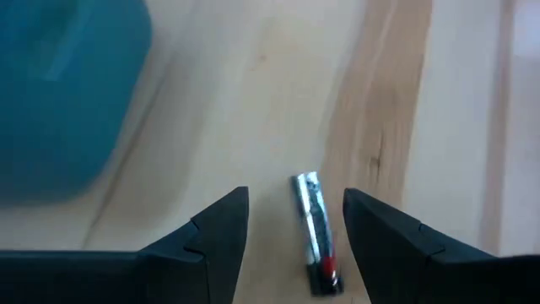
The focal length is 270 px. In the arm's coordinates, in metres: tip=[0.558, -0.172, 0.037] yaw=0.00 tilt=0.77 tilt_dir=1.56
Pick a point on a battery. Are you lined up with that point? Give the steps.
Battery: pixel (323, 274)
Spot straight below the gripper: (295, 211)
Offset right in the image ≈ 0.011 m
Offset up in the image ≈ -0.026 m
Image right, in the arm's axes = (cos(yaw), sin(yaw)) = (cos(0.00), sin(0.00)) = (1.000, 0.000)
Image up, in the arm's axes = (-sin(yaw), cos(yaw)) = (0.000, 1.000)
Move = offset right * image right + offset up * image up = 0.011 * (1.000, 0.000) + (-0.026) * (0.000, 1.000) = (0.011, -0.026) m
New position = tip + move = (0.558, -0.172) + (0.011, -0.026) = (0.569, -0.198) m
Distance to move = sqrt(0.011^2 + (-0.026)^2) = 0.028 m
Lined up (within 0.02 m)? 0.028 >= 0.02, so no
